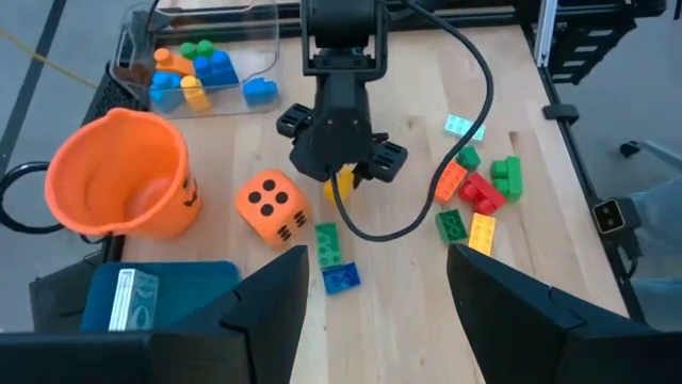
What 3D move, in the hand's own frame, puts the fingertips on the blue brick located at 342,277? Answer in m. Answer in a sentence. Using the gripper's own axes, the move from the fingertips to the blue brick located at 342,277 is 0.013 m to the left, 0.212 m down and 0.311 m forward.
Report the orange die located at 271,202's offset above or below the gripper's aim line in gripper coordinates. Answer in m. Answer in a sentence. The gripper's vertical error to the orange die located at 271,202, expressed in its own frame, is 0.108 m down.
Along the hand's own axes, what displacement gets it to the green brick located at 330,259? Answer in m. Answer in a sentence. Using the gripper's own axes, the move from the fingertips to the green brick located at 330,259 is 0.029 m to the left, 0.194 m down and 0.327 m forward.
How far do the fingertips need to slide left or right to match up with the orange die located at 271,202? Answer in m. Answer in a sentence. The side-to-side move that centers the gripper on the orange die located at 271,202 is 0.107 m to the left.
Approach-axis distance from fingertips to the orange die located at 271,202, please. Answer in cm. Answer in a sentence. The forward distance from the fingertips along the gripper's axis to the orange die located at 271,202 is 32.8 cm.
